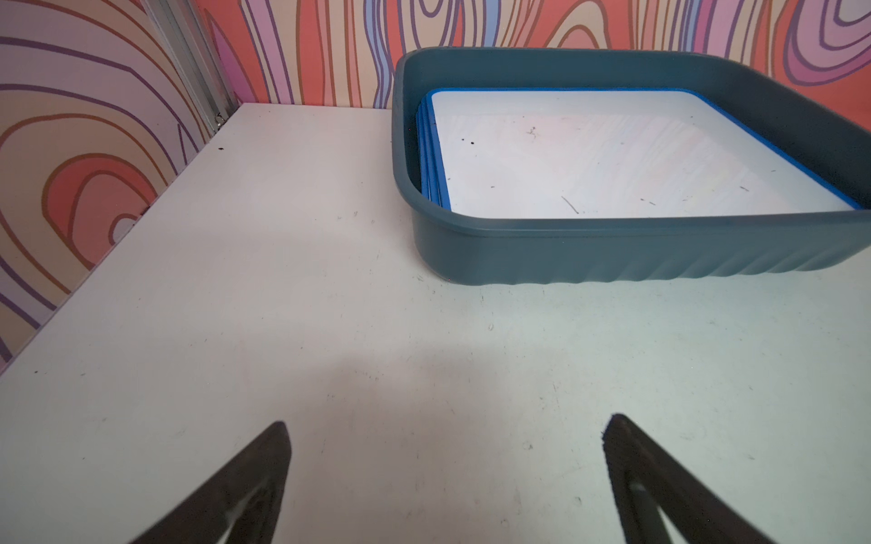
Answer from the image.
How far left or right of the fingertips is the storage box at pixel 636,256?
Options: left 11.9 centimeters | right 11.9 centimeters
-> right 11.9 centimeters
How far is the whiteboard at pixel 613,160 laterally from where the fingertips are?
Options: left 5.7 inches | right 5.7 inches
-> right 5.7 inches
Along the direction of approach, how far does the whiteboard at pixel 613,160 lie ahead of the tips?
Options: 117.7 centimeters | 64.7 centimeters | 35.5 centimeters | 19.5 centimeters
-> 19.5 centimeters
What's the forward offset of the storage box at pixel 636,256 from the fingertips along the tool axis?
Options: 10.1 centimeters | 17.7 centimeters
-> 10.1 centimeters
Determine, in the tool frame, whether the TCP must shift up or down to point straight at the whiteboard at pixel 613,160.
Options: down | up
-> up
